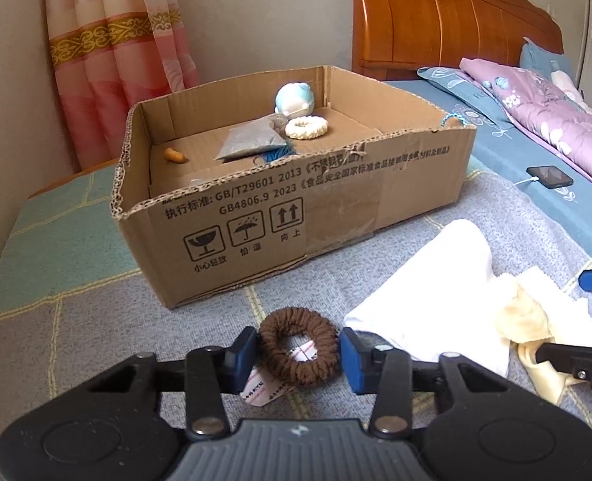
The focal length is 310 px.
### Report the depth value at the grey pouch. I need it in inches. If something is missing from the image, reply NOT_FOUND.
11.0 in

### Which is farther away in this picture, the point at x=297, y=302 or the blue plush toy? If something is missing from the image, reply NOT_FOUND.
The blue plush toy

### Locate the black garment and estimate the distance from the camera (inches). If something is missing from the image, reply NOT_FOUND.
NOT_FOUND

